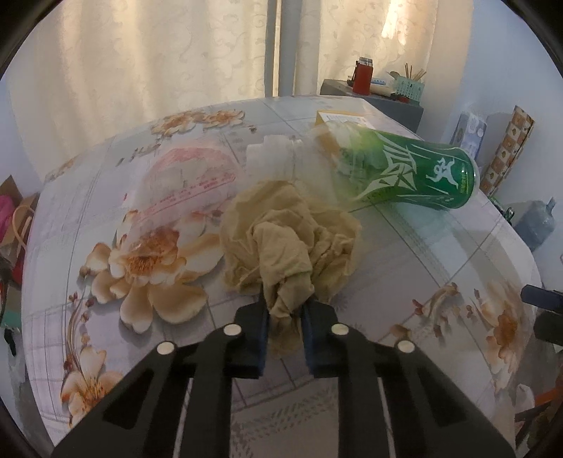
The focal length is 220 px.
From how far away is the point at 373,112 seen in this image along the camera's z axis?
0.383 metres

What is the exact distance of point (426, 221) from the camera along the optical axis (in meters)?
0.186

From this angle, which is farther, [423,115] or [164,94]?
[423,115]

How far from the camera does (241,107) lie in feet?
1.125

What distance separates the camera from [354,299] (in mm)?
133

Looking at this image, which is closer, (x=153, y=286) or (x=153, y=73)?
(x=153, y=286)

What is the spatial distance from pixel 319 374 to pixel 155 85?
1.066 metres

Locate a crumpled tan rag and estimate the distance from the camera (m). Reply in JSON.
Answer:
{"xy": [287, 243], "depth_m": 0.102}

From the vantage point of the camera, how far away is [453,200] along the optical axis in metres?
0.169

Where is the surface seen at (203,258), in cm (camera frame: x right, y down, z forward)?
(-5.6, 1.5, 14.7)

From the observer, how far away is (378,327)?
0.396 feet

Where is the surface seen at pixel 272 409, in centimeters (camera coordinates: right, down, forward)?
(-0.5, 9.2, 9.0)

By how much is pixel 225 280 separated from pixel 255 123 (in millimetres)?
258

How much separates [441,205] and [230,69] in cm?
97.9

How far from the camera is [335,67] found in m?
0.907

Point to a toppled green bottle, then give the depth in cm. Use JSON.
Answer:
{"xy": [408, 173], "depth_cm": 16.0}

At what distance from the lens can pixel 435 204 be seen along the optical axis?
18.4 centimetres

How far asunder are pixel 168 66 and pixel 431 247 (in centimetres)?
104.4

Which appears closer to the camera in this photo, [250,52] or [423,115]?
[250,52]
